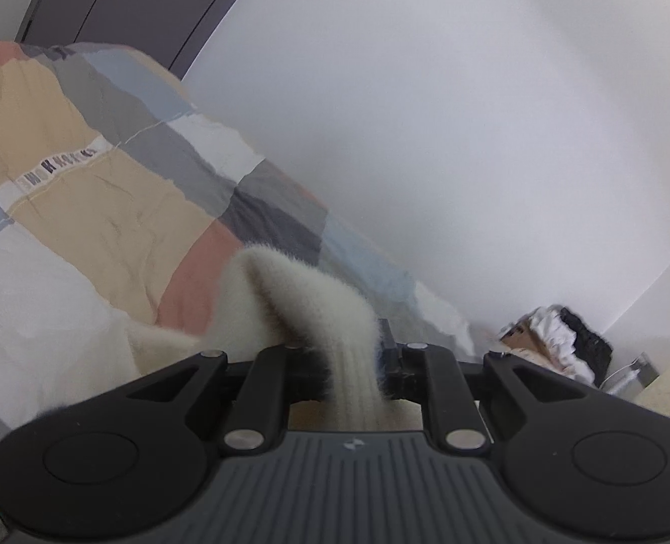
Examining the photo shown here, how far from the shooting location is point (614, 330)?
148.4 cm

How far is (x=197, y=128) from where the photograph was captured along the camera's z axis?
0.642 m

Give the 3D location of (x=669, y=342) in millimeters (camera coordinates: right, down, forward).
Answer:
(1505, 368, 1187)

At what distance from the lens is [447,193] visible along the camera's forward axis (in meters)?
1.185

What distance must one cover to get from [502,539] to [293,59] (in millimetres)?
1176

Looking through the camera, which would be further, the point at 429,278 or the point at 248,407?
the point at 429,278

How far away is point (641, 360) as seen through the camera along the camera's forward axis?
4.201ft

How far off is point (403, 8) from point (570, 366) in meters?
1.384

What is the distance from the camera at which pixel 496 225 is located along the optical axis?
1.236m

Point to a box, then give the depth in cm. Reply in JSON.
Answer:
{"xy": [526, 339], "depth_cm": 143.1}

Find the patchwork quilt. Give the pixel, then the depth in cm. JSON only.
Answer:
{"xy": [80, 187], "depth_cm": 35.5}

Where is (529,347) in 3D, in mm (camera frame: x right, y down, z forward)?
(789, 326, 1385)

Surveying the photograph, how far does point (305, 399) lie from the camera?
0.100m

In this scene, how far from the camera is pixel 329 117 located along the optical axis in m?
1.081

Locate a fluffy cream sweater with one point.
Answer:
(302, 297)

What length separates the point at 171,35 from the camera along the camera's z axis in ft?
3.123

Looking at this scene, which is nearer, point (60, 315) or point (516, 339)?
point (60, 315)

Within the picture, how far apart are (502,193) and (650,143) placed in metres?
0.704

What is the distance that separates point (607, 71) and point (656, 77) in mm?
266

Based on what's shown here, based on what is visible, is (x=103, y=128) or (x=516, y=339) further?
(x=516, y=339)
